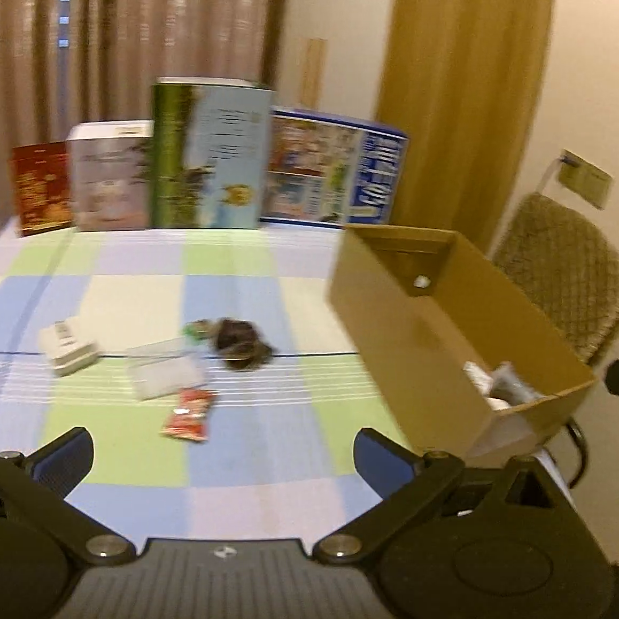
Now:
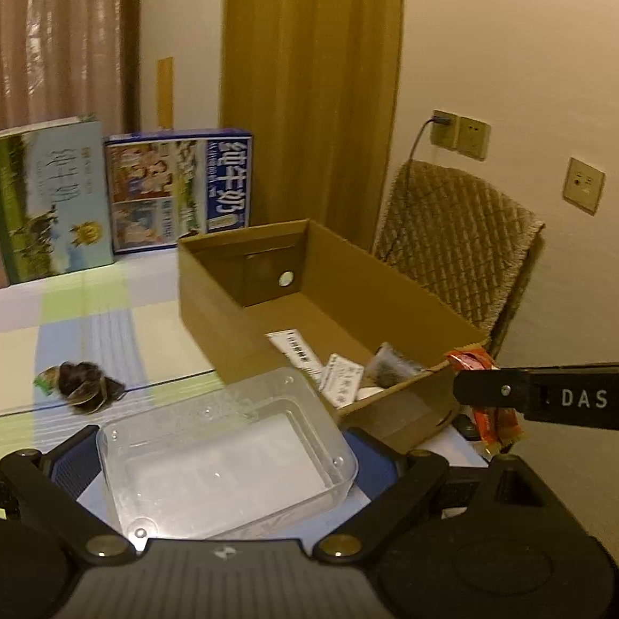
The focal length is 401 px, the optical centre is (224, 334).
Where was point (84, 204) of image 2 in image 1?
[242, 166]
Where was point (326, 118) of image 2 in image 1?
[468, 134]
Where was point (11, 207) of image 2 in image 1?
[169, 153]
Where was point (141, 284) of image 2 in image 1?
[285, 256]
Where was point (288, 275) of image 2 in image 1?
[423, 278]
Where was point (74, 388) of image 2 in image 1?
[230, 344]
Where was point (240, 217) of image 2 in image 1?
[381, 212]
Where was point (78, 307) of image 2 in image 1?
[224, 265]
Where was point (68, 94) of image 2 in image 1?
[206, 53]
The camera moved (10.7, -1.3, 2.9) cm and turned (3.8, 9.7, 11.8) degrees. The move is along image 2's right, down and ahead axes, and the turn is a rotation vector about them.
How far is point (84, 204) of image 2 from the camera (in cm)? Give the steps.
Same point in image 1: (242, 166)
Lens distortion: too large to triangulate
Estimated depth ≈ 64.4 cm
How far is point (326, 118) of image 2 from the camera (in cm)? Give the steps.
Same point in image 1: (468, 134)
Lens distortion: too large to triangulate
Estimated depth ≈ 85.0 cm
